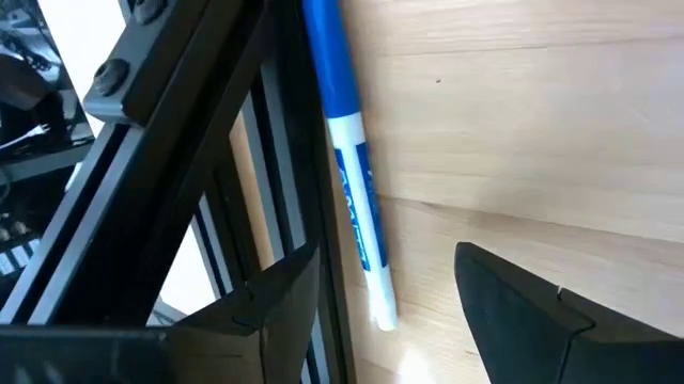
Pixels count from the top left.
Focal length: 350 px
To aim the arm at the blue marker near (347, 160), jog it 0.9 centimetres to the left and 2.7 centimetres up.
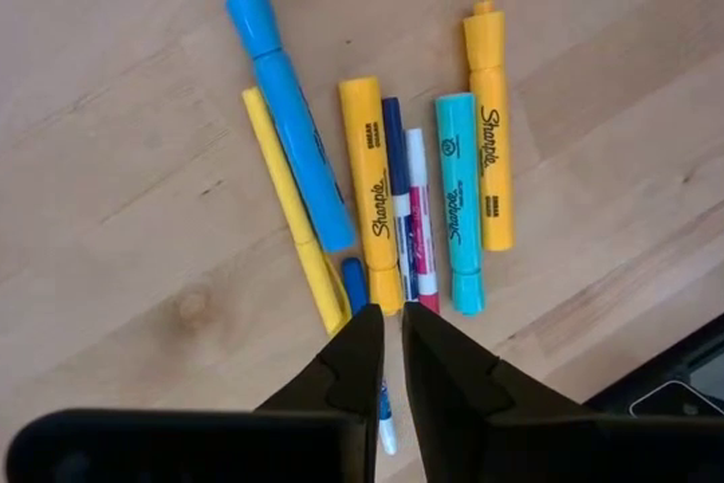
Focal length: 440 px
To aim the arm at the markers near (404, 189), jog it 2.3 centimetres to the right and 0.7 centimetres up.
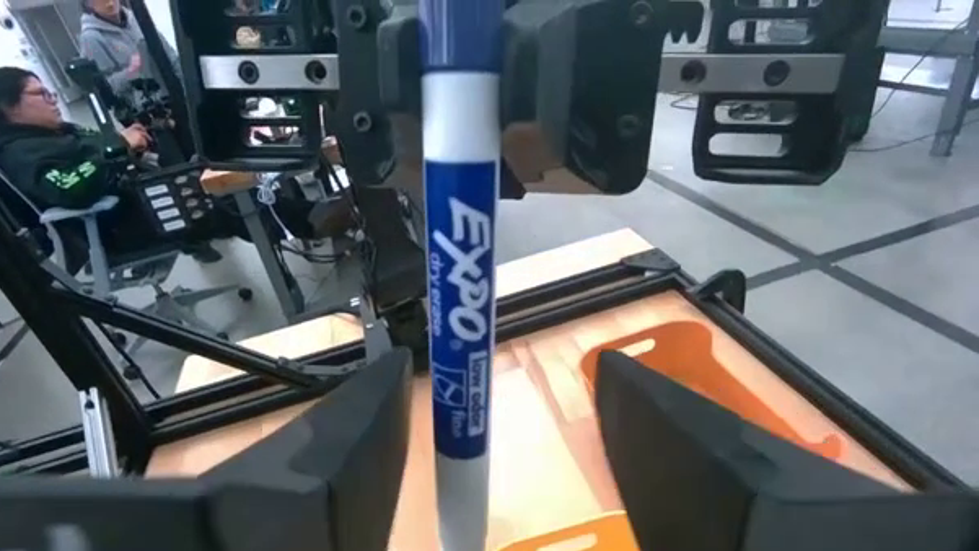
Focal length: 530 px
To aim the arm at the blue-labelled marker near (458, 294), jog it 1.0 centimetres to the left and 2.2 centimetres up.
